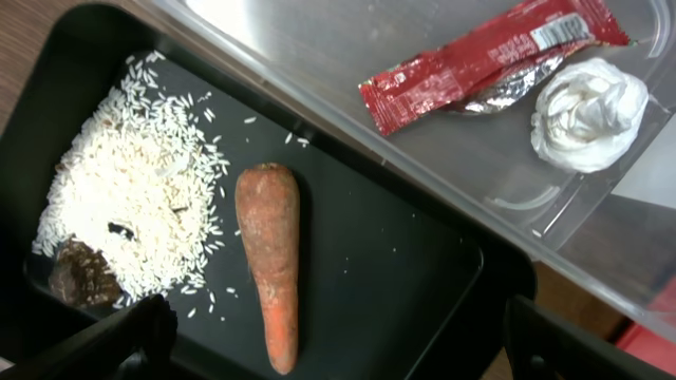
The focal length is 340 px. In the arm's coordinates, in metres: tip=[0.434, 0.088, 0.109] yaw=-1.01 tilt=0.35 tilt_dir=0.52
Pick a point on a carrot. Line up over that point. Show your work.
Carrot: at (273, 259)
Going straight down, the gripper lands at: (334, 227)
Gap right in the picture ~ -0.032 m
Gap up in the picture ~ -0.012 m
Picture right, in the arm's axes = (cos(yaw), sin(yaw)) = (cos(-1.01), sin(-1.01)) = (0.532, -0.847)
Picture up, in the arm's axes = (-sin(yaw), cos(yaw)) = (0.847, 0.532)
Move = gap right * picture right + gap up * picture up = -0.032 * (0.532, -0.847) + (-0.012) * (0.847, 0.532) = (-0.027, 0.021) m
Goal = tip + move = (0.434, 0.088) + (-0.027, 0.021) = (0.407, 0.109) m
Length of the move = sqrt((-0.027)**2 + 0.021**2) = 0.034 m
Already lined up (within 0.02 m)? 0.034 >= 0.02, so no
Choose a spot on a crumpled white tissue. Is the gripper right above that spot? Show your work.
Crumpled white tissue: at (589, 111)
Going straight down, the gripper lands at: (334, 227)
Gap right in the picture ~ 0.119 m
Gap up in the picture ~ 0.066 m
Picture right, in the arm's axes = (cos(yaw), sin(yaw)) = (cos(-1.01), sin(-1.01)) = (0.532, -0.847)
Picture up, in the arm's axes = (-sin(yaw), cos(yaw)) = (0.847, 0.532)
Move = gap right * picture right + gap up * picture up = 0.119 * (0.532, -0.847) + 0.066 * (0.847, 0.532) = (0.119, -0.066) m
Goal = tip + move = (0.434, 0.088) + (0.119, -0.066) = (0.553, 0.022) m
Length of the move = sqrt(0.119**2 + (-0.066)**2) = 0.136 m
Lined up (within 0.02 m)? 0.136 >= 0.02, so no
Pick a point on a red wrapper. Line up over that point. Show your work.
Red wrapper: at (476, 63)
Going straight down, the gripper lands at: (334, 227)
Gap right in the picture ~ 0.073 m
Gap up in the picture ~ 0.091 m
Picture right, in the arm's axes = (cos(yaw), sin(yaw)) = (cos(-1.01), sin(-1.01)) = (0.532, -0.847)
Picture up, in the arm's axes = (-sin(yaw), cos(yaw)) = (0.847, 0.532)
Move = gap right * picture right + gap up * picture up = 0.073 * (0.532, -0.847) + 0.091 * (0.847, 0.532) = (0.116, -0.013) m
Goal = tip + move = (0.434, 0.088) + (0.116, -0.013) = (0.550, 0.075) m
Length of the move = sqrt(0.116**2 + (-0.013)**2) = 0.117 m
Already lined up (within 0.02 m)? 0.117 >= 0.02, so no
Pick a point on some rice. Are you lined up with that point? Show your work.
Rice: at (128, 195)
Going straight down, the gripper lands at: (334, 227)
Gap right in the picture ~ -0.121 m
Gap up in the picture ~ 0.019 m
Picture right, in the arm's axes = (cos(yaw), sin(yaw)) = (cos(-1.01), sin(-1.01)) = (0.532, -0.847)
Picture up, in the arm's axes = (-sin(yaw), cos(yaw)) = (0.847, 0.532)
Move = gap right * picture right + gap up * picture up = -0.121 * (0.532, -0.847) + 0.019 * (0.847, 0.532) = (-0.048, 0.113) m
Goal = tip + move = (0.434, 0.088) + (-0.048, 0.113) = (0.386, 0.201) m
Length of the move = sqrt((-0.048)**2 + 0.113**2) = 0.123 m
Lined up (within 0.02 m)? 0.123 >= 0.02, so no
